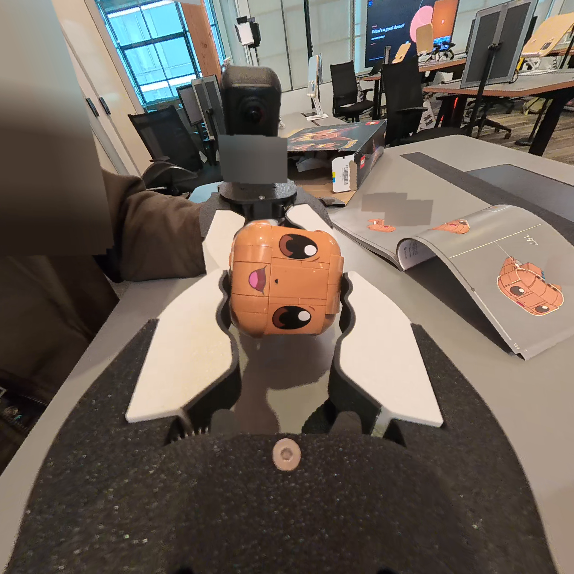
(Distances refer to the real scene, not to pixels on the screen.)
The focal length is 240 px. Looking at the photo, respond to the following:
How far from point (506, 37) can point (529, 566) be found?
2.000 m

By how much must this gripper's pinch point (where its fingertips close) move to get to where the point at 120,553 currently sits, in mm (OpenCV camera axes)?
(-26, 50, -107)

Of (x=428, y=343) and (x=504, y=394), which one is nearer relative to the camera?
(x=428, y=343)

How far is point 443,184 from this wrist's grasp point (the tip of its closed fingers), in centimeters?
45.7

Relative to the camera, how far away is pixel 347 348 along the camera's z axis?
80mm

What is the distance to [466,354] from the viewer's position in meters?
0.202

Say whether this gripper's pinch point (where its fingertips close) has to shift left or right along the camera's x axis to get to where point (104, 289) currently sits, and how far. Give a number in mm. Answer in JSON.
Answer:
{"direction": "left", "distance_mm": 252}

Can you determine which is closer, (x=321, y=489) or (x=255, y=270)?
(x=321, y=489)

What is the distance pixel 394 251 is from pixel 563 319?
0.157 metres

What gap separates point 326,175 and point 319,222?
44.6cm

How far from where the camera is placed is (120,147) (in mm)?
2679

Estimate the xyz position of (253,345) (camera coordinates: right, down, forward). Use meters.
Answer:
(-0.034, 0.060, 0.245)

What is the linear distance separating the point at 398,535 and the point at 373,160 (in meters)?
0.640

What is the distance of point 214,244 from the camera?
176mm

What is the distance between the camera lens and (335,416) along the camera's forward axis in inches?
7.22

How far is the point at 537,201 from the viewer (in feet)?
1.155

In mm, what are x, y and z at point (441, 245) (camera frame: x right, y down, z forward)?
(151, -41, 236)

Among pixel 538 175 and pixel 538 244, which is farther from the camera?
pixel 538 175

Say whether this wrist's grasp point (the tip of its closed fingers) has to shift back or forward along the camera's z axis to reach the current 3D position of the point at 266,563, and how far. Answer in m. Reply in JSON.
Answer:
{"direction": "back", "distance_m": 0.107}

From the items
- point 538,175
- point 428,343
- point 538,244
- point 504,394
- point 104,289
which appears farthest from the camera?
point 538,175

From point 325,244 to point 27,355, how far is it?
11.76 inches

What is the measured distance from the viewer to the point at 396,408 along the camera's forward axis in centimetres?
6.3

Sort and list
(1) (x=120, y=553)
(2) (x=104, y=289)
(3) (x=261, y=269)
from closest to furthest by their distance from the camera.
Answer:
1. (1) (x=120, y=553)
2. (3) (x=261, y=269)
3. (2) (x=104, y=289)

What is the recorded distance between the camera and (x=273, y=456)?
0.050m

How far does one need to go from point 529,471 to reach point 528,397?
0.051 meters

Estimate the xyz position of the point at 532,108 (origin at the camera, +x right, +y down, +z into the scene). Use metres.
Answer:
(3.778, -2.744, 3.705)

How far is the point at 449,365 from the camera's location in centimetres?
7.5
